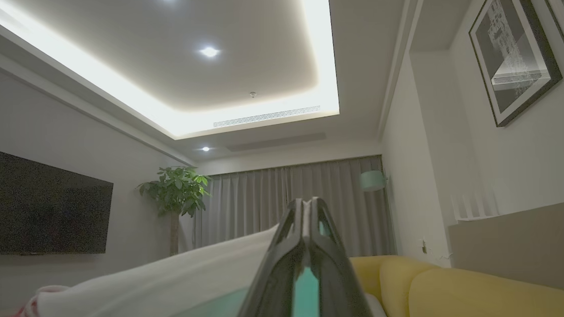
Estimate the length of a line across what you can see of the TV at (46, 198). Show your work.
Actual size ≈ 71.2 cm
Endpoints: (46, 254), (47, 165)
Size in pixels = √((47 - 46)² + (254 - 165)²) = 89 px
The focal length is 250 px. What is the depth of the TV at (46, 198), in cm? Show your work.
Depth = focal length × actual size / size in pixels = 250 × 71.2 / 89 = 200.0 cm
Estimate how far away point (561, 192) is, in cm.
92.4
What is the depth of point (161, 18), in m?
1.769
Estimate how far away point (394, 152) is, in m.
2.728
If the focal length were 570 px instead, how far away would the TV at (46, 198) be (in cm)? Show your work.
Depth = focal length × actual size / size in pixels = 570 × 71.2 / 89 = 456.0 cm
